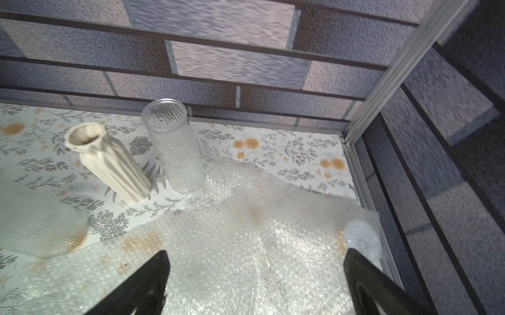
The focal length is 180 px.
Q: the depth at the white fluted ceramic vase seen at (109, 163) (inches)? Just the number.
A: 11.4
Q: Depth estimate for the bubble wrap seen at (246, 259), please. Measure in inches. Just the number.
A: 14.3
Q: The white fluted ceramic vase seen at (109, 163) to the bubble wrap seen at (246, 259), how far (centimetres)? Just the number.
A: 29.7
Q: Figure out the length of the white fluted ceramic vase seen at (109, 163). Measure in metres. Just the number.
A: 0.193
